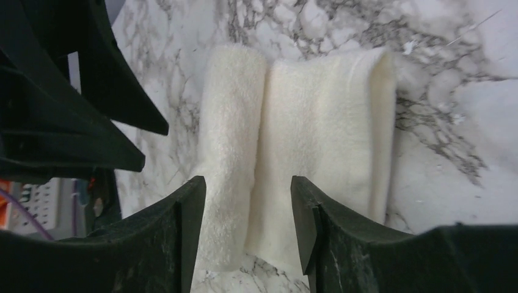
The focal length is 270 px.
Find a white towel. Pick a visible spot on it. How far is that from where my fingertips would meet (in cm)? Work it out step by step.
Where the fingertips would meet: at (248, 181), depth ≈ 14.9 cm
White towel: at (236, 67), depth ≈ 19.2 cm
Ahead = object depth - fingertip depth = 19.2 - 14.9 = 4.3 cm
Right of the fingertips ≈ -1.1 cm
Down from the fingertips ≈ -7.7 cm
Straight-line distance = √(ahead² + right² + down²) = √(4.3² + (-1.1)² + (-7.7)²) = 8.9 cm
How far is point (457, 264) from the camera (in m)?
0.032
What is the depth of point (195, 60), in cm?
32.1
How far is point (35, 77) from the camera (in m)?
0.142
